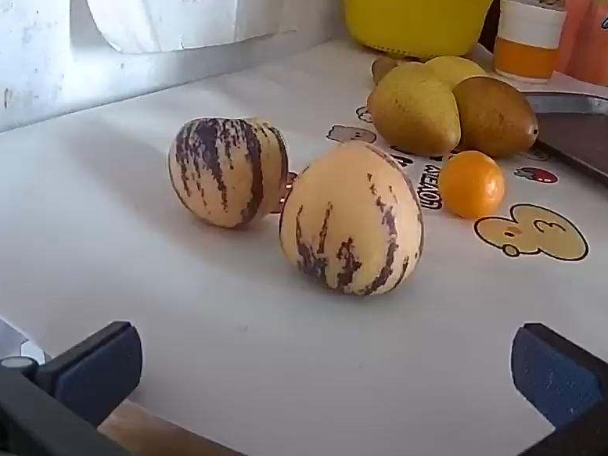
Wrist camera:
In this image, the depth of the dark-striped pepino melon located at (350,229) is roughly 19.1 centimeters.
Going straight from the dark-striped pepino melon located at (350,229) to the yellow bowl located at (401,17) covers 48.6 centimeters.
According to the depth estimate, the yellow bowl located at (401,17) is 62.6 centimeters from the camera.
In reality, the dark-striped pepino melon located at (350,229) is 5.0 centimeters wide.
